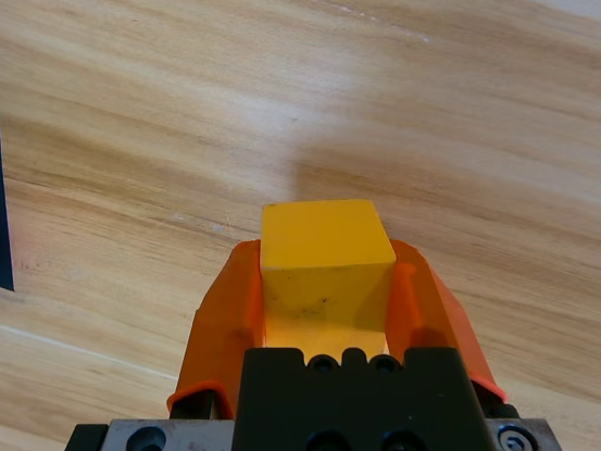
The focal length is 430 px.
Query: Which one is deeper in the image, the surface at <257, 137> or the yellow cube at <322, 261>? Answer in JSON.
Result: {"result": "surface at <257, 137>"}
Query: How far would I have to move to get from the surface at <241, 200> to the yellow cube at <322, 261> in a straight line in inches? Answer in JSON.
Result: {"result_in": 2.7}
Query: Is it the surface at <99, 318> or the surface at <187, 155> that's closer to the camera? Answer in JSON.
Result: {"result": "surface at <187, 155>"}
